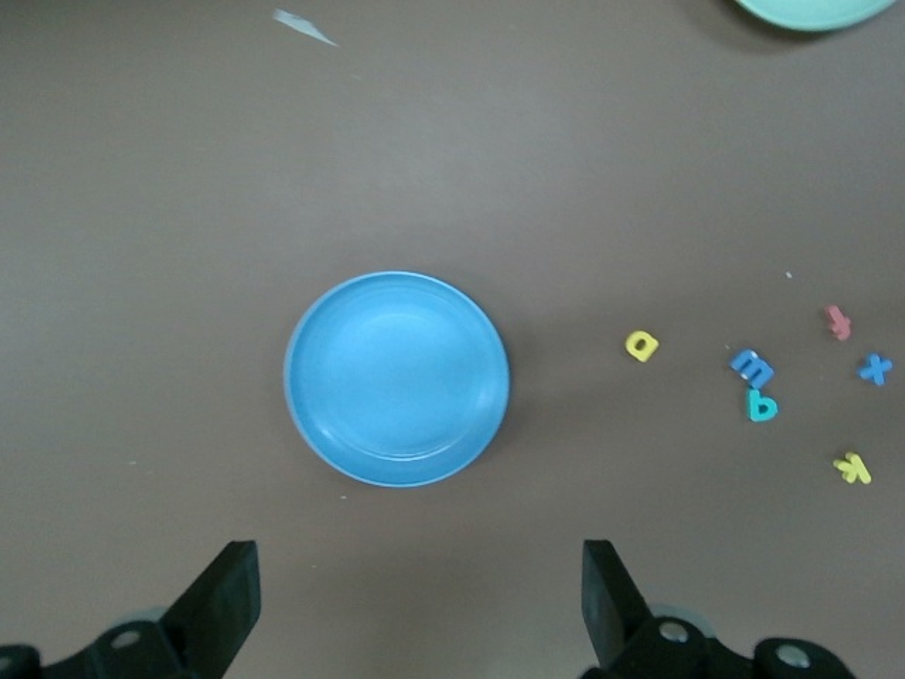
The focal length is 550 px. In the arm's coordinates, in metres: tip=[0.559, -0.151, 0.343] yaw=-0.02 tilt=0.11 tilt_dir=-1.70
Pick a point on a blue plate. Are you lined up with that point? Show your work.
Blue plate: at (398, 368)
Spot straight below the gripper: (450, 339)
Error right in the picture ≈ -0.048 m
Error up in the picture ≈ -0.026 m
Picture right, in the arm's axes = (cos(yaw), sin(yaw)) = (cos(-0.02), sin(-0.02)) = (1.000, -0.020)
Picture up, in the arm's axes = (-sin(yaw), cos(yaw)) = (0.020, 1.000)
Move = error right × picture right + error up × picture up = -0.048 × (1.000, -0.020) + (-0.026) × (0.020, 1.000) = (-0.049, -0.025) m
Goal = tip + move = (0.559, -0.151) + (-0.049, -0.025) = (0.510, -0.176) m
Length of the move = √((-0.049)² + (-0.025)²) = 0.055 m
Lined up (within 0.02 m)? 0.055 ≥ 0.02, so no
